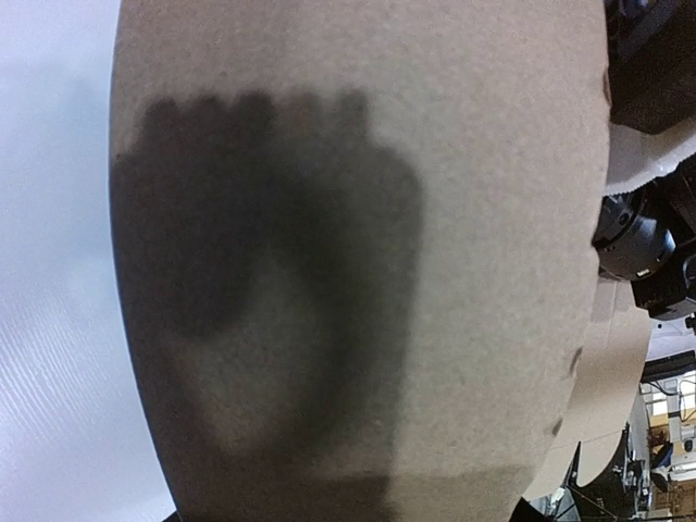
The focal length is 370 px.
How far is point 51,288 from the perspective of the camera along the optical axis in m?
0.229

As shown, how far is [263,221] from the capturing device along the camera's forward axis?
4.4 centimetres

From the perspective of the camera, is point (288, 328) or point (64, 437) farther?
point (64, 437)

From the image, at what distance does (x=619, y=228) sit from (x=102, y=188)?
0.366 m

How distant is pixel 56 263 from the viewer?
0.775 ft

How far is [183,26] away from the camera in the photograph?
1.52 inches

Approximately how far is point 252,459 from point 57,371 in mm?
262

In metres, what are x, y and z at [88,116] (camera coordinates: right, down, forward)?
(-0.237, -0.138, 0.280)

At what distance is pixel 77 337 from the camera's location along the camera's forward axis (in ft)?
0.768

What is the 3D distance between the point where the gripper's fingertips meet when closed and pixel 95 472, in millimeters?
243

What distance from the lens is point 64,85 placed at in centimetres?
26.6

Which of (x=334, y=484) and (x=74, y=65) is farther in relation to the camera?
(x=74, y=65)

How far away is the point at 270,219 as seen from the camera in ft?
0.145

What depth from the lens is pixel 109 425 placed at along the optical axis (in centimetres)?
22.9

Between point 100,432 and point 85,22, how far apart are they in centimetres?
41.6

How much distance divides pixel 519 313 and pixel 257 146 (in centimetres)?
4.0

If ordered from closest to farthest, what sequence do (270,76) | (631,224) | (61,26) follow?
1. (270,76)
2. (631,224)
3. (61,26)

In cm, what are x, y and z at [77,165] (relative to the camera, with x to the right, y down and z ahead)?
(-22.9, -8.5, 26.5)

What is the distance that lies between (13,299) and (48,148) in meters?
0.135

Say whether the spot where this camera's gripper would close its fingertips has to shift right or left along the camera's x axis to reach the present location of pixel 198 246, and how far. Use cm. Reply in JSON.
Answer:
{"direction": "left", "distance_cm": 2.0}

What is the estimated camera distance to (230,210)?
0.143 feet

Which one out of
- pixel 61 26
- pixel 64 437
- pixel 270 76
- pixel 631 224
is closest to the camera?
pixel 270 76

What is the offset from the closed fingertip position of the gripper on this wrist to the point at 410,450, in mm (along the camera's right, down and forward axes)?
(8, -26, -42)

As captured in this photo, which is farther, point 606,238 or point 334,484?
point 606,238

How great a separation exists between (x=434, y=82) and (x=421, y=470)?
0.056m

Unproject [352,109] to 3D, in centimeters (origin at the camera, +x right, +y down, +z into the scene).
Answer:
(0.2, -1.9, 4.3)

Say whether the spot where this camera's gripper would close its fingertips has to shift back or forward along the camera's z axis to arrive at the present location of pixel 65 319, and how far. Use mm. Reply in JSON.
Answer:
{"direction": "forward", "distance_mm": 139}
